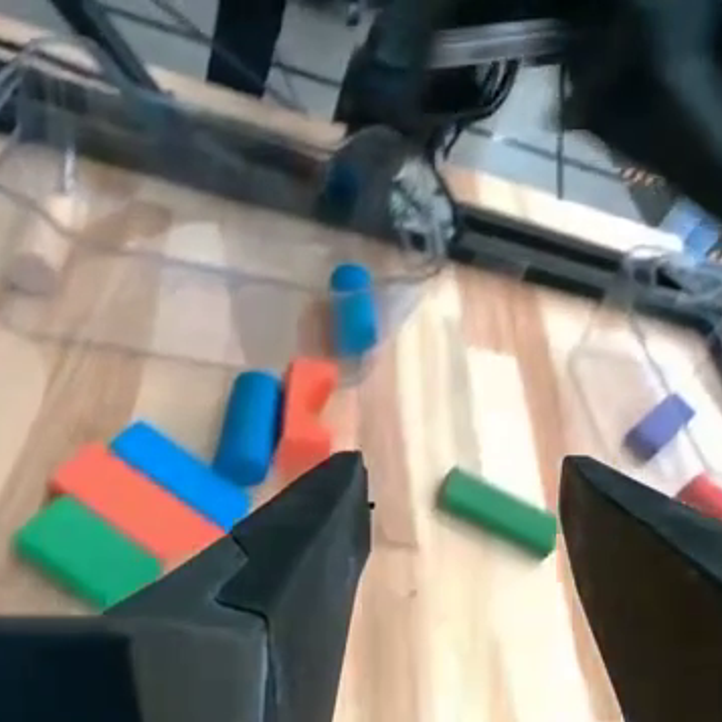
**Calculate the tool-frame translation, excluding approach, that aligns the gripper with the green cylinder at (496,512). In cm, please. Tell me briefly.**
Shift 4.4 centimetres to the right and 16.5 centimetres down.

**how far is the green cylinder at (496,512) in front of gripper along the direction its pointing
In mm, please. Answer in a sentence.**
The approach depth from the fingertips to the green cylinder at (496,512) is about 242 millimetres.

